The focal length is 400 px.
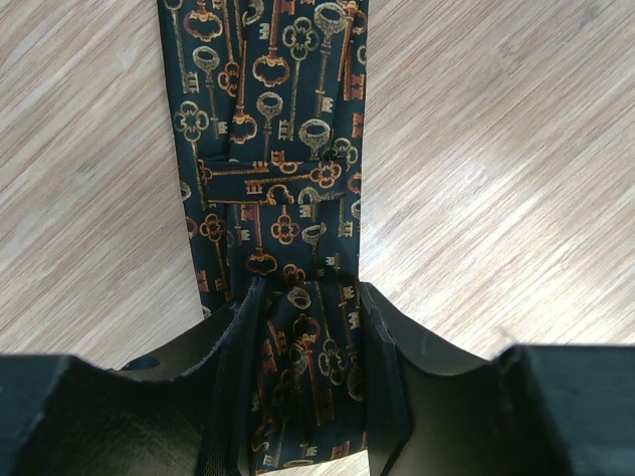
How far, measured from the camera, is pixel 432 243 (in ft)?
0.529

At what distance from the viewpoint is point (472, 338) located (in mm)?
176

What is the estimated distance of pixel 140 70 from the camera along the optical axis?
12.9 cm

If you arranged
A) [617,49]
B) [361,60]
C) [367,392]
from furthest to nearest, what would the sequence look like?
[617,49] > [361,60] > [367,392]

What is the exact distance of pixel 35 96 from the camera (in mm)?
126

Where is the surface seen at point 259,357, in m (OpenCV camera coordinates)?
(-0.017, 0.036, 0.119)

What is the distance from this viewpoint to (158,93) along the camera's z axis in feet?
0.431

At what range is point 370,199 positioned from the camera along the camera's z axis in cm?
15.2

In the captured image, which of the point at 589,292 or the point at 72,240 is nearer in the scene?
the point at 72,240

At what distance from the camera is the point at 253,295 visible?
4.79 inches

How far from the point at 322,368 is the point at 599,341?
15.3 cm

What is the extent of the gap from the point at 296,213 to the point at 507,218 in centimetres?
9.1

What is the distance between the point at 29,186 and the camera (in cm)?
13.2

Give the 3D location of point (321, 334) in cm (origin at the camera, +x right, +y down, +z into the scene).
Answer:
(0.1, 3.0, 12.2)

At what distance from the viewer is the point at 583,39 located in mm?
150

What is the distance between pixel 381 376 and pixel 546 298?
0.129 metres

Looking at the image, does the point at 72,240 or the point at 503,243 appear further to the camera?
the point at 503,243

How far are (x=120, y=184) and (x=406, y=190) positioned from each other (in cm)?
10.5

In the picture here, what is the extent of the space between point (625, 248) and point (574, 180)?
0.149ft

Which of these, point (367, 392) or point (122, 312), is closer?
point (367, 392)

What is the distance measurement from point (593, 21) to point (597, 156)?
0.052 metres

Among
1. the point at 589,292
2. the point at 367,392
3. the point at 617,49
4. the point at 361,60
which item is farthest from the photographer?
the point at 589,292

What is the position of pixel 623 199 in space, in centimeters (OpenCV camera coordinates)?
(13.4, -1.7, 17.1)
